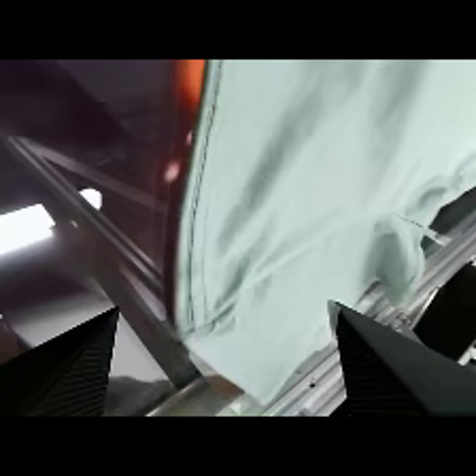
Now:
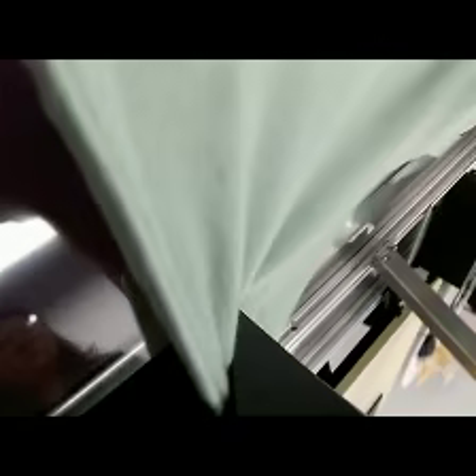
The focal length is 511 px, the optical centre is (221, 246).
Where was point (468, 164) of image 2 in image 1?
[471, 253]
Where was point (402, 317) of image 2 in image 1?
hidden
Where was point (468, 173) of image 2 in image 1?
[468, 264]
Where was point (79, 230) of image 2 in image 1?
moved
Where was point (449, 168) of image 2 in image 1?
[455, 254]
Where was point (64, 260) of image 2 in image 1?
moved
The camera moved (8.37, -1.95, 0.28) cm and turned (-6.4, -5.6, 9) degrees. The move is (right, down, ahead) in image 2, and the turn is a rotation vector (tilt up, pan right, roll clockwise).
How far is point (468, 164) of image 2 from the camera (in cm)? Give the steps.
Match in image 1: (471, 253)
Lens distortion: small
With the camera's turn undone = (471, 253) rotated by (6.4, 5.6, -9) degrees = (532, 149)
Parallax in x = 532 − 468 = 64 px
Pixels from centre = 532 − 221 = 311 px
Depth = (focal length × move right − pixels from centre × move ahead) ÷ parallax = (511 × 8.37 − 311 × 0.28) ÷ 64 = (4277.07 − 87.08) ÷ 64 = 4189.99 ÷ 64 = 65.5 cm
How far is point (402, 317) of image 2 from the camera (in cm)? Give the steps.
Match in image 1: hidden, so can't triangulate
Estimated depth ≈ 77.1 cm
